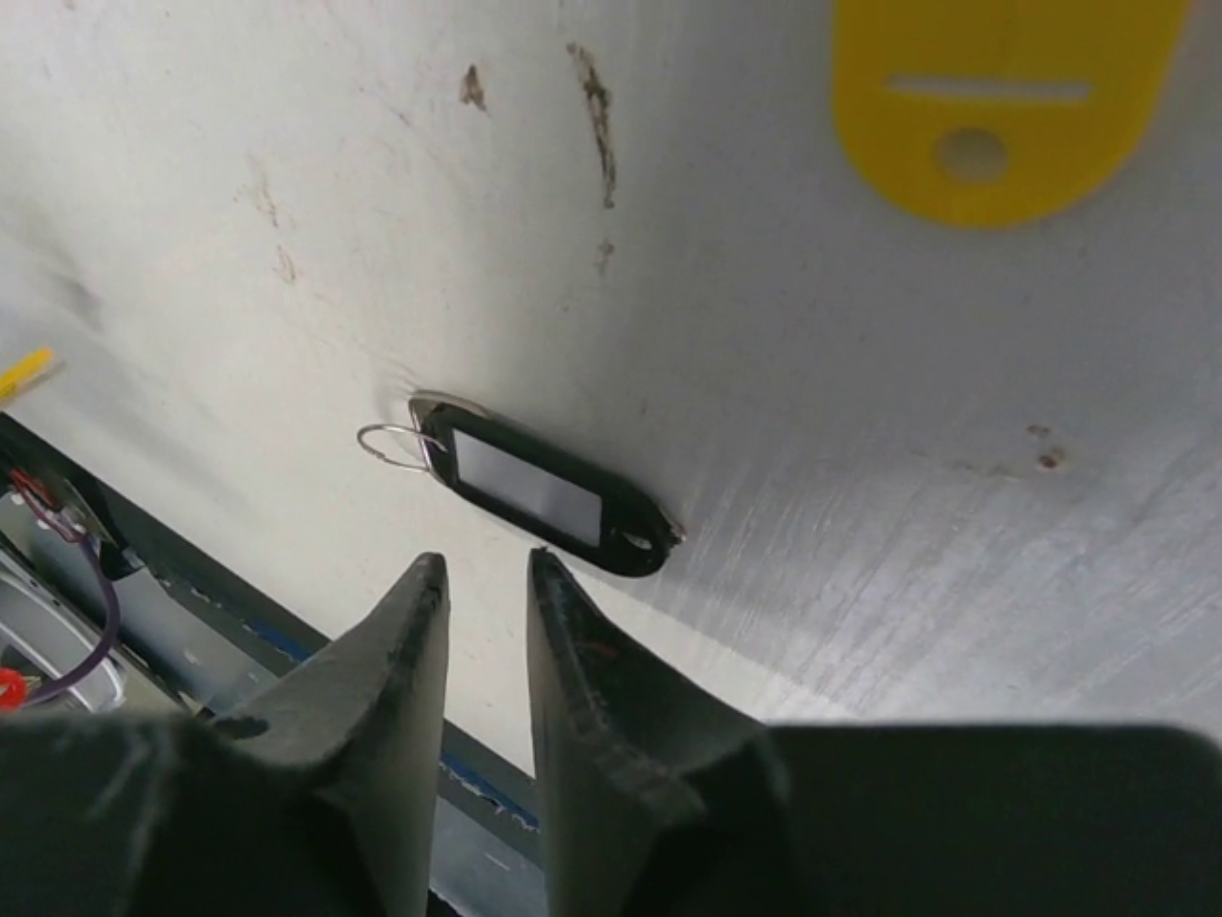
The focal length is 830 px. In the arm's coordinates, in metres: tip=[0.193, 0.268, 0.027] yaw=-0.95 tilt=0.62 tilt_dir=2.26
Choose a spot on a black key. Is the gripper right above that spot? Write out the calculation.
Black key: pixel (552, 493)
Spot straight below the gripper: (512, 532)
Offset right in the picture ≈ 0.008 m
Offset up in the picture ≈ 0.018 m
Picture right, in the arm's axes = (cos(yaw), sin(yaw)) = (cos(-0.95), sin(-0.95)) = (0.582, -0.813)
Picture up, in the arm's axes = (-sin(yaw), cos(yaw)) = (0.813, 0.582)
Move = offset right * picture right + offset up * picture up = 0.008 * (0.582, -0.813) + 0.018 * (0.813, 0.582) = (0.019, 0.004) m
Target = tip + move = (0.193, 0.268) + (0.019, 0.004) = (0.212, 0.272) m
Distance to move = sqrt(0.019^2 + 0.004^2) = 0.019 m
Lined up (within 0.02 m)? 0.019 < 0.02, so yes
